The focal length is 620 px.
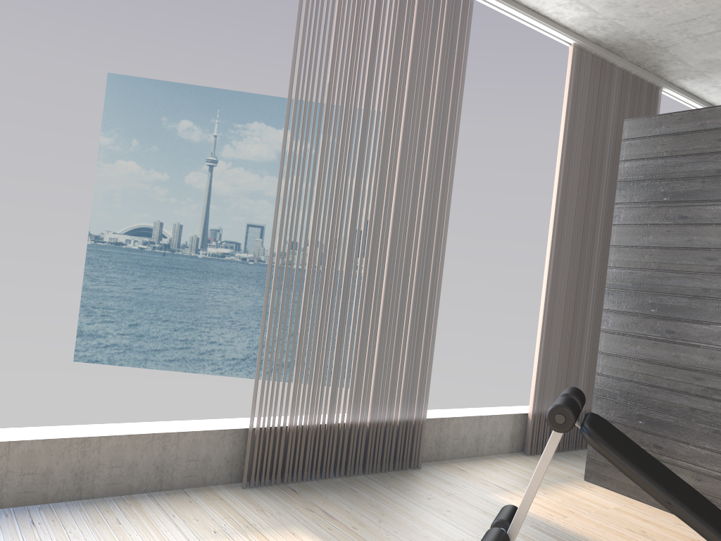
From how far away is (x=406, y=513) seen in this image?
111 inches

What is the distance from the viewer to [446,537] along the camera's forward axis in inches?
103

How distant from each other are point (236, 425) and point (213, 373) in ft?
99.5

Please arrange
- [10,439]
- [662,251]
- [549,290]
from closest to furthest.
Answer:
[10,439]
[662,251]
[549,290]

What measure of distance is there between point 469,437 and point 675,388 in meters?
1.21

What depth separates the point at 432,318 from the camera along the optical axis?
3523 millimetres

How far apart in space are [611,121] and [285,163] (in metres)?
29.0

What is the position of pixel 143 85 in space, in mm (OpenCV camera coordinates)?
(-11055, -9407, 31780)

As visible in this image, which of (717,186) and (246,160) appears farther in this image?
(246,160)

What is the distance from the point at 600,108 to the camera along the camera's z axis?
14.2 ft

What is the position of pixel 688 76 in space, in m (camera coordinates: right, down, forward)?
(2.39, -1.42, 4.56)

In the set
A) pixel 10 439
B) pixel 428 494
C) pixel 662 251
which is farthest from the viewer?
pixel 662 251

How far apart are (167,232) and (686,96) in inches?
1170

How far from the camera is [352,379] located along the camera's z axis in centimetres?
323

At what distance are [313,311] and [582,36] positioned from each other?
2622 mm

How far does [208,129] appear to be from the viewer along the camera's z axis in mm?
32098

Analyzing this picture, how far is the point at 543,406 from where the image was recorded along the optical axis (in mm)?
4165

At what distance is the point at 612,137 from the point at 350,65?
2.25m

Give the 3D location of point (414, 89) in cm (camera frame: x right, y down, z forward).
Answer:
(29, -97, 334)

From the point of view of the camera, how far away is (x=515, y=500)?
3.18 meters

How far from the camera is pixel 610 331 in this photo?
364cm

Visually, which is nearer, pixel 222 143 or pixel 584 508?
pixel 584 508
